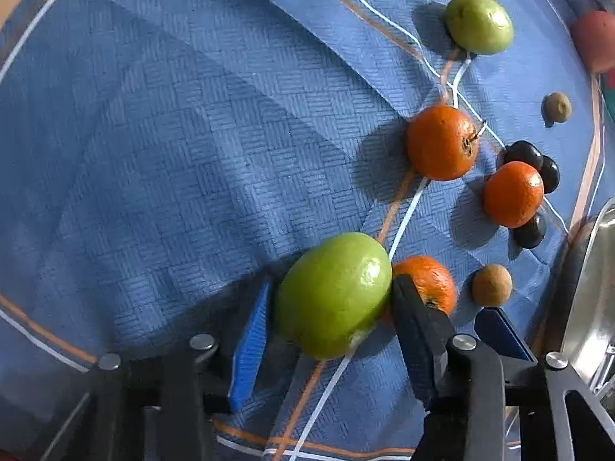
The green fruit at column 333, row 294 is approximately 0.047m in width.
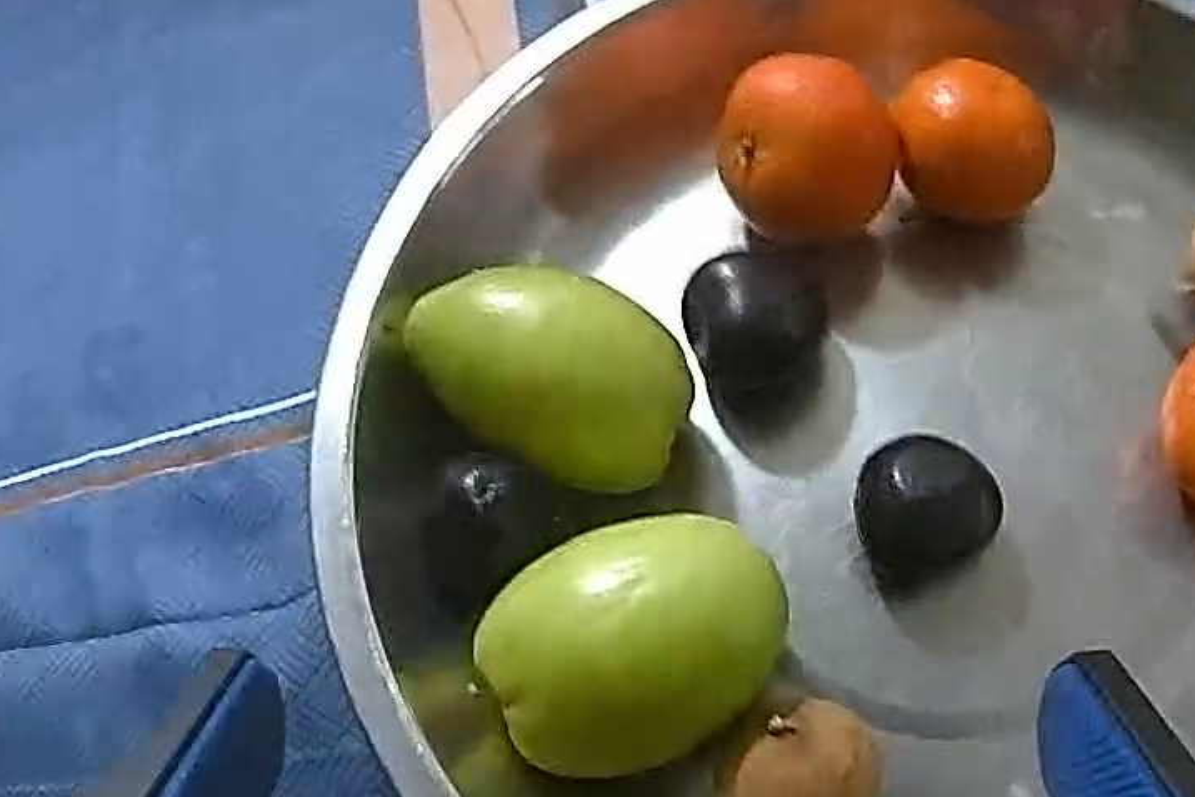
The dark fruit at column 922, row 497 is approximately 0.026m in width.
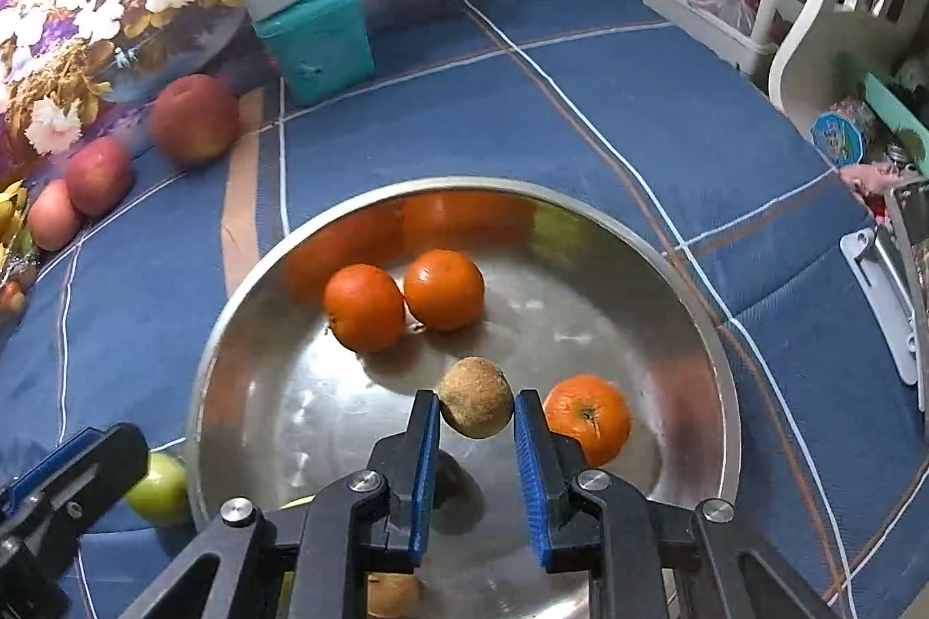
The small brown fruit at column 475, row 394 is approximately 0.024m in width.
